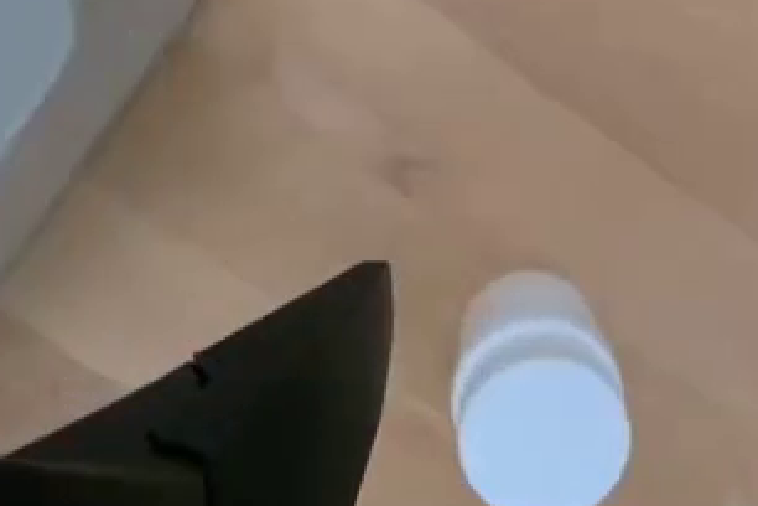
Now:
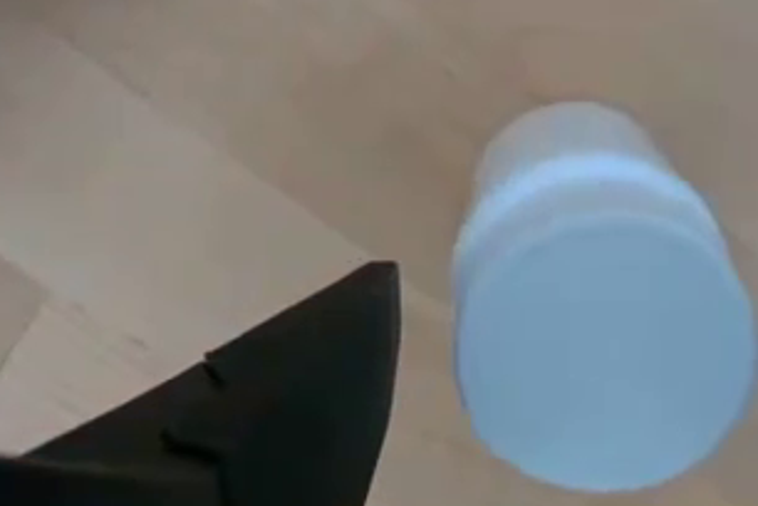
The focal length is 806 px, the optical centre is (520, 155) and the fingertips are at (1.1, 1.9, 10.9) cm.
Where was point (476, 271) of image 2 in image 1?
[477, 394]
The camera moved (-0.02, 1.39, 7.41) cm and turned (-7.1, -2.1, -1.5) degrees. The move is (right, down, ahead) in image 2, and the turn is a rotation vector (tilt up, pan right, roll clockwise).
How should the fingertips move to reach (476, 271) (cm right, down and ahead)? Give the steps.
In image 1: (477, 394)
Lens distortion: small, but the shift is too small to rely on once the turn is undone
Estimated depth ≈ 9.1 cm
Right of the camera = (x − centre x) × depth ÷ focal length = (476 − 520) × 9.1 ÷ 806 = -0.5 cm
Down from the camera = (y − centre y) × depth ÷ focal length = (271 − 155) × 9.1 ÷ 806 = 1.3 cm
Offset = (right, down, depth) − fingertips = (-0.5, 1.3, 9.1) − (1.1, 1.9, 10.9) = (-1.6, -0.6, -1.8) cm
Would the fingertips close on that exact spot? maybe
